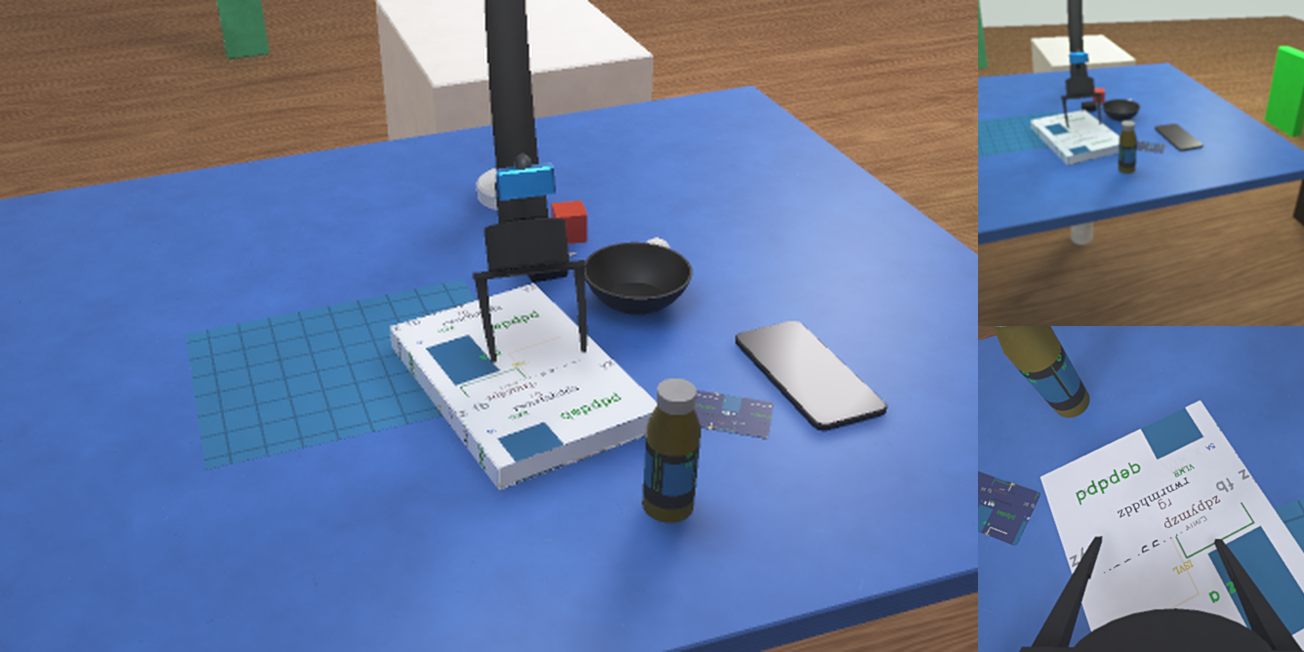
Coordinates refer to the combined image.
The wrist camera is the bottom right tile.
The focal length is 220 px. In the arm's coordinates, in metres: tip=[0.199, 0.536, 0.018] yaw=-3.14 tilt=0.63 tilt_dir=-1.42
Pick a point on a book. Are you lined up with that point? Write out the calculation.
Book: at (1174, 527)
Spot straight below the gripper: (1159, 539)
Error right in the picture ≈ 0.012 m
Error up in the picture ≈ 0.009 m
Picture right, in the arm's axes = (cos(yaw), sin(yaw)) = (cos(-3.14), sin(-3.14)) = (-1.000, -0.002)
Picture up, in the arm's axes = (-sin(yaw), cos(yaw)) = (0.002, -1.000)
Move = error right · picture right + error up · picture up = 0.012 · (-1.000, -0.002) + 0.009 · (0.002, -1.000) = (-0.012, -0.009) m
Target = tip + move = (0.199, 0.536) + (-0.012, -0.009) = (0.187, 0.527) m
Distance to move = √((-0.012)² + (-0.009)²) = 0.015 m
Lined up (within 0.02 m)? 0.015 < 0.02, so yes
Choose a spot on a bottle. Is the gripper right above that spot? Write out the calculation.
Bottle: at (1031, 346)
Spot straight below the gripper: (1159, 539)
Error right in the picture ≈ -0.093 m
Error up in the picture ≈ 0.133 m
Picture right, in the arm's axes = (cos(yaw), sin(yaw)) = (cos(-3.14), sin(-3.14)) = (-1.000, -0.002)
Picture up, in the arm's axes = (-sin(yaw), cos(yaw)) = (0.002, -1.000)
Move = error right · picture right + error up · picture up = -0.093 · (-1.000, -0.002) + 0.133 · (0.002, -1.000) = (0.093, -0.133) m
Target = tip + move = (0.199, 0.536) + (0.093, -0.133) = (0.292, 0.403) m
Distance to move = √(0.093² + (-0.133)²) = 0.162 m
Lined up (within 0.02 m)? 0.162 ≥ 0.02, so no
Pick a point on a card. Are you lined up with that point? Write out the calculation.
Card: at (994, 507)
Spot straight below the gripper: (1159, 539)
Error right in the picture ≈ -0.168 m
Error up in the picture ≈ 0.027 m
Picture right, in the arm's axes = (cos(yaw), sin(yaw)) = (cos(-3.14), sin(-3.14)) = (-1.000, -0.002)
Picture up, in the arm's axes = (-sin(yaw), cos(yaw)) = (0.002, -1.000)
Move = error right · picture right + error up · picture up = -0.168 · (-1.000, -0.002) + 0.027 · (0.002, -1.000) = (0.168, -0.027) m
Target = tip + move = (0.199, 0.536) + (0.168, -0.027) = (0.367, 0.509) m
Distance to move = √(0.168² + (-0.027)²) = 0.170 m
Lined up (within 0.02 m)? 0.170 ≥ 0.02, so no
